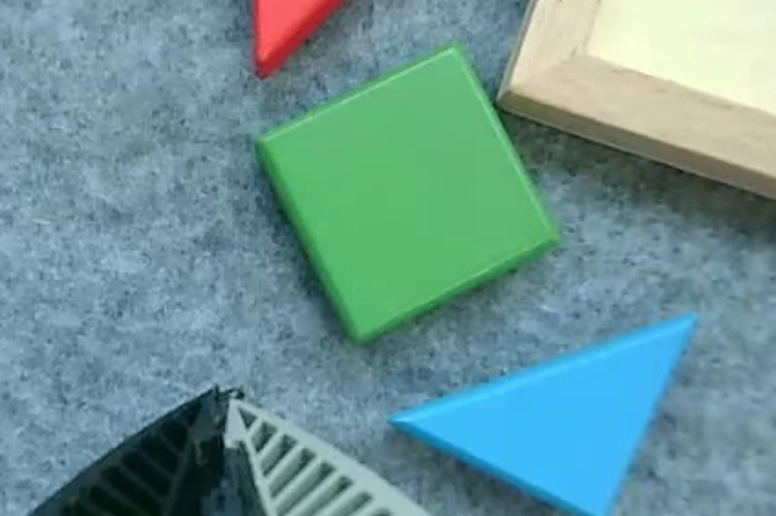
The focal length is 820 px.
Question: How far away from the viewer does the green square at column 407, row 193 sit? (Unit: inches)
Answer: 4.9 inches

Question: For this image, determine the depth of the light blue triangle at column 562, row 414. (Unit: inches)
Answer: 4.8 inches

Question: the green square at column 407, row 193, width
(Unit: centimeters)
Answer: 3.4 centimeters

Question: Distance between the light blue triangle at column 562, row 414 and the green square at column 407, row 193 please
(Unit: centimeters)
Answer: 4.0 centimeters

